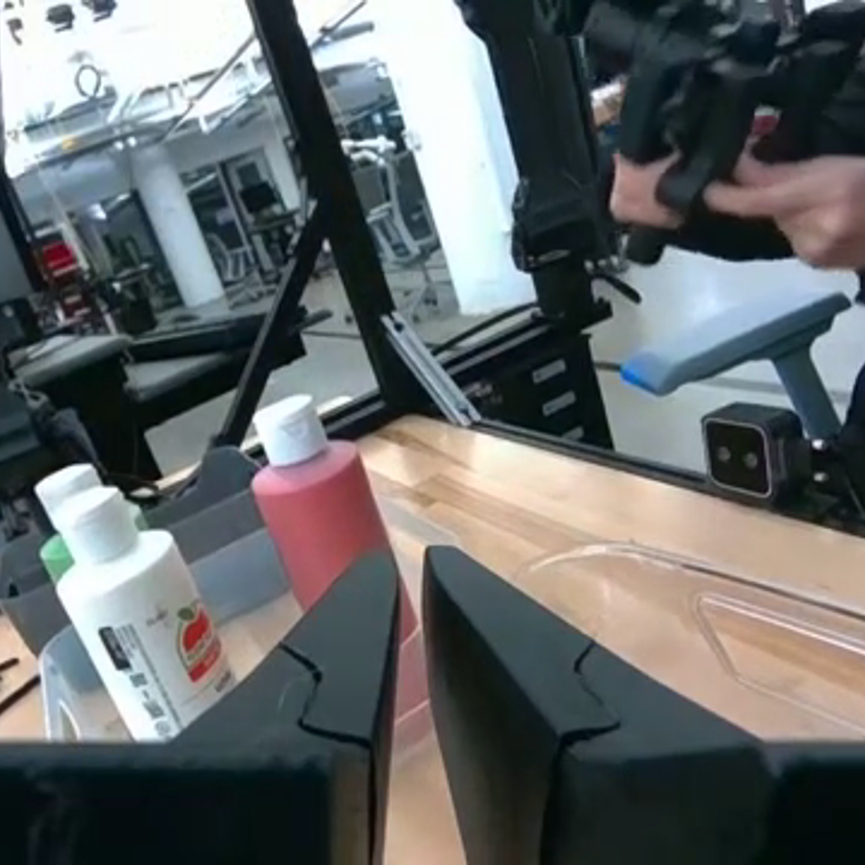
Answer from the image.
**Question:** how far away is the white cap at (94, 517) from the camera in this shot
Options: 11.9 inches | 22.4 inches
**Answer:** 11.9 inches

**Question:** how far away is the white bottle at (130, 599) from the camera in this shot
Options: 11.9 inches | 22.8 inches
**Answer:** 11.9 inches

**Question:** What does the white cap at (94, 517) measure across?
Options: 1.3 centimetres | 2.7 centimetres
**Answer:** 2.7 centimetres

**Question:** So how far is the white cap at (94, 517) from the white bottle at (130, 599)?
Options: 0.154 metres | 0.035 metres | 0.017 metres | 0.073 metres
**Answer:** 0.035 metres

